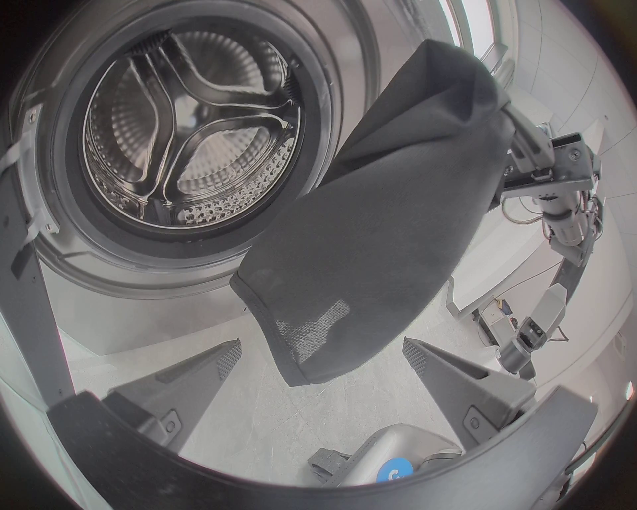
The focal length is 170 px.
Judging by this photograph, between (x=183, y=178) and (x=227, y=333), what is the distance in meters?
0.46

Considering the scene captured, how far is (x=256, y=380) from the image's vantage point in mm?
406

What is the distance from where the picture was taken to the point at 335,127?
200mm

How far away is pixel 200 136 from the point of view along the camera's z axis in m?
0.30

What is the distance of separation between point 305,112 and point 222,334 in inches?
21.99

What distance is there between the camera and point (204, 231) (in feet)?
0.90

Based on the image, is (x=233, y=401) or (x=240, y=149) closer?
(x=233, y=401)

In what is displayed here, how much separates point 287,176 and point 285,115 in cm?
27.4

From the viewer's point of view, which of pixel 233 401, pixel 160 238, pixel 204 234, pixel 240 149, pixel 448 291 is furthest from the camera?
pixel 448 291

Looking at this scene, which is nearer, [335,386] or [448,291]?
[335,386]

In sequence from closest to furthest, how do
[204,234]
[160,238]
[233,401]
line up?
[160,238] → [204,234] → [233,401]

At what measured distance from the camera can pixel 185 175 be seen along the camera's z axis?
0.36m

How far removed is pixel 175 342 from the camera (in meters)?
0.35

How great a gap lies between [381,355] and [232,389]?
614 mm

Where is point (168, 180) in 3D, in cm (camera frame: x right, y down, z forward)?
(-38.9, -19.2, 33.6)

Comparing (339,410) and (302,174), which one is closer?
(302,174)

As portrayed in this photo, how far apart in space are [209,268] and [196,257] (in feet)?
0.11

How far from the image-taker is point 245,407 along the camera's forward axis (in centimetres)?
33.7

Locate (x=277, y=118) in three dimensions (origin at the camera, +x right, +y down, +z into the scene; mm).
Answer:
(-112, -375, 389)

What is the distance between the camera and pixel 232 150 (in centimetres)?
40.3

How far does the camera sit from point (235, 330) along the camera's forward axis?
1.547 feet

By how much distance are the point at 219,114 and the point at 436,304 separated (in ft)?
6.19

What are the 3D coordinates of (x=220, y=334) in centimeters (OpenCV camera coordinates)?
(-28.8, 23.4, 43.8)
